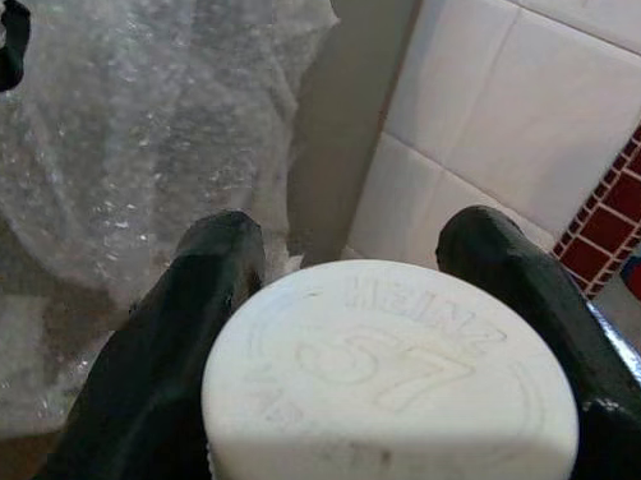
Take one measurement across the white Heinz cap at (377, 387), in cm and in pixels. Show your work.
Physical size: about 4.0 cm
Opposite edges: (203, 387), (568, 387)
Apparent size = 568 - 203 = 365 px
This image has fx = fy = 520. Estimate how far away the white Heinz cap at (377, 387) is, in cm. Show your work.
Distance from the camera = focal length * physical size / apparent size = 520 * 4.0 / 365 = 5.7 cm
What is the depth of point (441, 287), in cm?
6.7
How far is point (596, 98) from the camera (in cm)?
57.4
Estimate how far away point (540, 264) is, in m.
0.073
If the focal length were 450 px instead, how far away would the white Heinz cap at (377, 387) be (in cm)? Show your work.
Distance from the camera = focal length * physical size / apparent size = 450 * 4.0 / 365 = 4.9 cm
